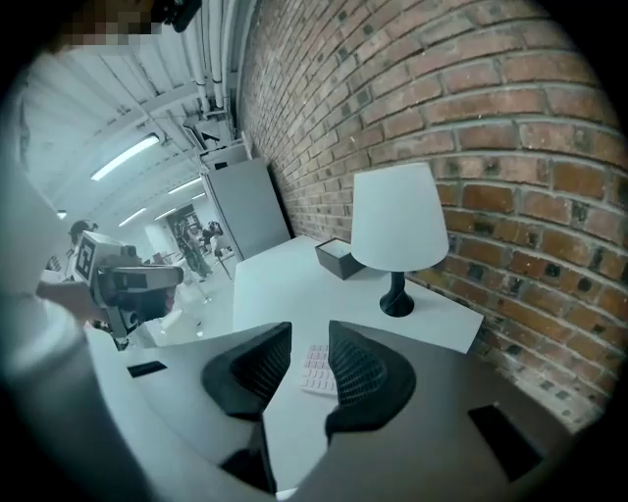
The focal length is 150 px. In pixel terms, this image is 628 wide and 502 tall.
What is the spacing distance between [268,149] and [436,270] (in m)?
1.410

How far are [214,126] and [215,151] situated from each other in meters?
0.922

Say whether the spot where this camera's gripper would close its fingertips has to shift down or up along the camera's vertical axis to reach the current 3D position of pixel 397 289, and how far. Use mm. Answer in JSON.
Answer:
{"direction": "down", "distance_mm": 54}

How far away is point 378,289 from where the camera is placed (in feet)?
1.513

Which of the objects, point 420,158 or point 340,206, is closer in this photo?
point 420,158

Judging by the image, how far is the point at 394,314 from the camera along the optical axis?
13.84 inches

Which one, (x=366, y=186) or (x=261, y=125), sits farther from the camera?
(x=261, y=125)

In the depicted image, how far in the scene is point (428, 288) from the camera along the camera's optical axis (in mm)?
388

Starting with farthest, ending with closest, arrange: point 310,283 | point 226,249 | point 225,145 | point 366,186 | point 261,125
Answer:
point 226,249, point 225,145, point 261,125, point 310,283, point 366,186

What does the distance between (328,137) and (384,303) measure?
610 mm

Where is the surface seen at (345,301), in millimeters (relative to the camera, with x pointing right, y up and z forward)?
(107, -172, 461)

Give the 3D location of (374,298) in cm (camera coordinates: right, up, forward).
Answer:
(19.2, -15.7, 43.2)

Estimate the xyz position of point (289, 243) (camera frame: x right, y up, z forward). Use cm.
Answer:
(-17.6, 3.7, 112.7)

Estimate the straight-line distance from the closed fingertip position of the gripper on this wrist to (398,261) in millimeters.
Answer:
198

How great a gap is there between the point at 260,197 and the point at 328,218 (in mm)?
731

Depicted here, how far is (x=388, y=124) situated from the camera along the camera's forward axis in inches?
11.24

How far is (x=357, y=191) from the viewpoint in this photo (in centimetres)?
28.0

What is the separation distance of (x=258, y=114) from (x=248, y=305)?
56.90 inches

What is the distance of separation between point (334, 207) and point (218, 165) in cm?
115.1

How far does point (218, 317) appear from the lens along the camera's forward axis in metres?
1.721

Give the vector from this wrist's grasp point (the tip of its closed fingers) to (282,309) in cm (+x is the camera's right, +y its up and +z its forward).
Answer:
(-10.4, -16.6, 40.1)

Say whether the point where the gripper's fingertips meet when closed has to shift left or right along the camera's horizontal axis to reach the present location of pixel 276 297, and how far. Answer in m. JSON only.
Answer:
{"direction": "left", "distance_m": 0.142}

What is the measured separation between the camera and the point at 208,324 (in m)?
1.626

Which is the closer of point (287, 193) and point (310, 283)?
point (310, 283)

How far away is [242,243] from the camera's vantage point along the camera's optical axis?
1.221 m

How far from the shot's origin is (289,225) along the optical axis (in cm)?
149.6

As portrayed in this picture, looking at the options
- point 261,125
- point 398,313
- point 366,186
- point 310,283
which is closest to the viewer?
point 366,186
